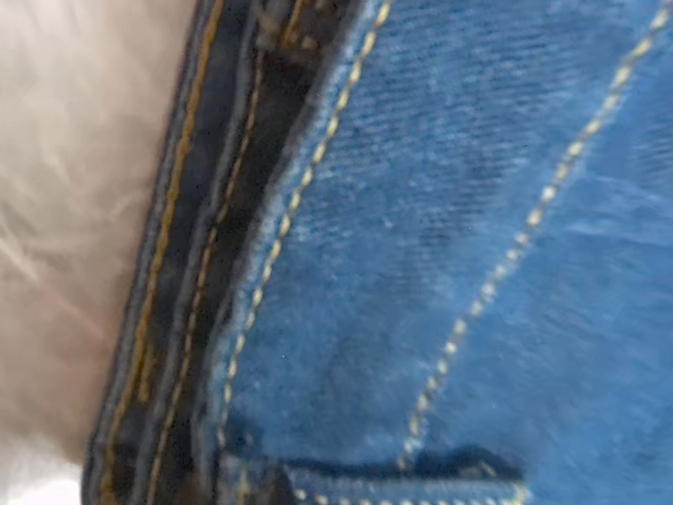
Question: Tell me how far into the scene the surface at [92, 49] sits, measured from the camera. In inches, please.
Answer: 3.7 inches

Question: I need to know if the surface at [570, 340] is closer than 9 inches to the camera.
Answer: Yes

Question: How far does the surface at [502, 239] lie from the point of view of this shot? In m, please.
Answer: 0.110 metres

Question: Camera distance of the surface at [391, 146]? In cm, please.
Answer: 9.5 centimetres

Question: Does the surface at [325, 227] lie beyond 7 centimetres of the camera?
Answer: Yes

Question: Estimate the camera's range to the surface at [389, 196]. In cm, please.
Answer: 10.0 centimetres

